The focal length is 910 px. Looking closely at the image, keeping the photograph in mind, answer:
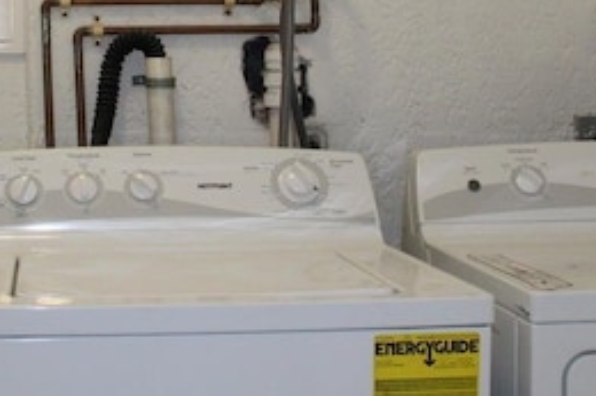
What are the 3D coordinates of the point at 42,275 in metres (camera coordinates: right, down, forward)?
(-0.37, 0.11, 1.31)

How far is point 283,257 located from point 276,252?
0.04 meters

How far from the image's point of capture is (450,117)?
2.15 metres

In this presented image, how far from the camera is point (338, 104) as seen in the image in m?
2.09

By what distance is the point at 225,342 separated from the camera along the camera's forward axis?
118 cm

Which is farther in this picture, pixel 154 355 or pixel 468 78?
pixel 468 78

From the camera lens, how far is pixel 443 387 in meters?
1.23

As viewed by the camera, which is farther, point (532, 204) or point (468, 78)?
point (468, 78)

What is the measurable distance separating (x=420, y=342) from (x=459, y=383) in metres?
0.07

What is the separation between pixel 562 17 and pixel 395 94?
0.45 meters

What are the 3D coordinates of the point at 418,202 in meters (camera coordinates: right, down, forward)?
(0.23, 0.00, 1.78)

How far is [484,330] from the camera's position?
125cm

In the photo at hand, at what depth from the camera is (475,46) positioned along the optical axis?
215 centimetres

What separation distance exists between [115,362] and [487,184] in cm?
91

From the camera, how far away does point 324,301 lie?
121 centimetres

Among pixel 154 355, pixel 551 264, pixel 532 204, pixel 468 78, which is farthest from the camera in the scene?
pixel 468 78

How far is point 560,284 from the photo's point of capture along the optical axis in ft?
4.39

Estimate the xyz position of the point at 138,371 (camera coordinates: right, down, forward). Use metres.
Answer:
(-0.20, 0.21, 1.16)

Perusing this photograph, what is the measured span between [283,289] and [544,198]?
0.75 meters

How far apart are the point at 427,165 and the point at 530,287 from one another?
0.52 meters

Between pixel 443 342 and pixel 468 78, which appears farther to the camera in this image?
pixel 468 78

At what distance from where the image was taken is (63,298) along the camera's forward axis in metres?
1.17

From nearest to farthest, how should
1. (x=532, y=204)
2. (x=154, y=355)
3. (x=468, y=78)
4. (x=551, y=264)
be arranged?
(x=154, y=355) → (x=551, y=264) → (x=532, y=204) → (x=468, y=78)
